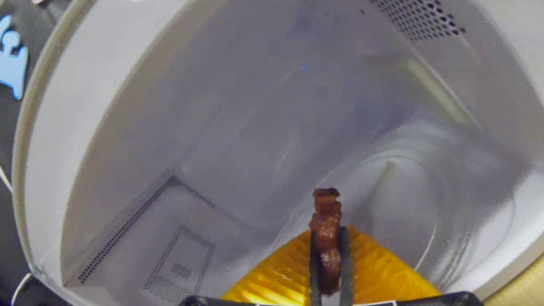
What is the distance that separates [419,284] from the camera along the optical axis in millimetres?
78

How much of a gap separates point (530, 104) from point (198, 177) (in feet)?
1.13

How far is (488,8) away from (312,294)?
127 millimetres

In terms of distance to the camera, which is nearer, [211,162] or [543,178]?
[543,178]

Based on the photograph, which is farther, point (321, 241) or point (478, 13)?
point (321, 241)

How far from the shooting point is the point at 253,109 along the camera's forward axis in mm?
311

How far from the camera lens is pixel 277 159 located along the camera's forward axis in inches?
13.12

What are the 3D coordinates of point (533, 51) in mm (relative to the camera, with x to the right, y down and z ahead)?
(91, -39, 53)

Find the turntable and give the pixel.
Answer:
(449, 211)

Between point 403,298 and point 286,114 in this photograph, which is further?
point 286,114

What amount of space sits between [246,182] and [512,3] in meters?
0.33

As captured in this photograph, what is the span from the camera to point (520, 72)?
0.06 metres

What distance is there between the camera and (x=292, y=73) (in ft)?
0.95

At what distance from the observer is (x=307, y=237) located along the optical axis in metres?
0.13

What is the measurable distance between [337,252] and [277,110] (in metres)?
0.23

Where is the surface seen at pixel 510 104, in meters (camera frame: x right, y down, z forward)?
(0.107, -0.022, 0.083)

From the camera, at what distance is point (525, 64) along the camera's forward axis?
5.7 centimetres

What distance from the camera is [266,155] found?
33.2 cm
